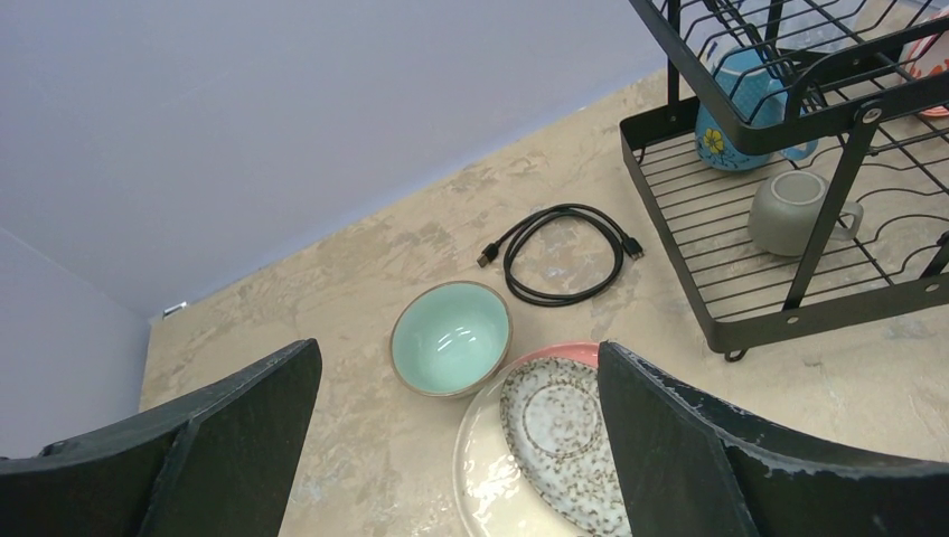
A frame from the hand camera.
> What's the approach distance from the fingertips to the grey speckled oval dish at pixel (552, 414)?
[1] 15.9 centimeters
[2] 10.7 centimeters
2
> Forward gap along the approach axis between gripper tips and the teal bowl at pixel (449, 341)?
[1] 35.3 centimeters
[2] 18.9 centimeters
2
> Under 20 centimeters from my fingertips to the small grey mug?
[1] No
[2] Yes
1
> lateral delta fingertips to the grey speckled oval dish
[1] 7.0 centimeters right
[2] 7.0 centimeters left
1
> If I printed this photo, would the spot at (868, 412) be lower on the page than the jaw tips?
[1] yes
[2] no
1
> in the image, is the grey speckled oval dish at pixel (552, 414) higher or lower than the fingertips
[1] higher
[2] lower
2
